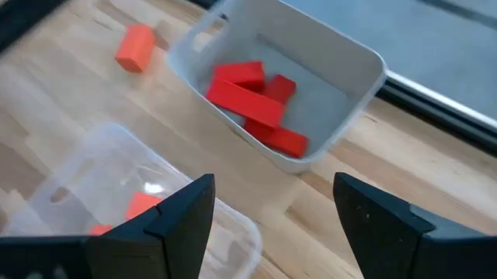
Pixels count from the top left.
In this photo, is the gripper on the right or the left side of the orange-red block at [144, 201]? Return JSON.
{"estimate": "right"}
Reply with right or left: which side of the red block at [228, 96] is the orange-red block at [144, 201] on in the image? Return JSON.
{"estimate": "left"}
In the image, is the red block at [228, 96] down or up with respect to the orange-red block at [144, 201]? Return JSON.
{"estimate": "up"}
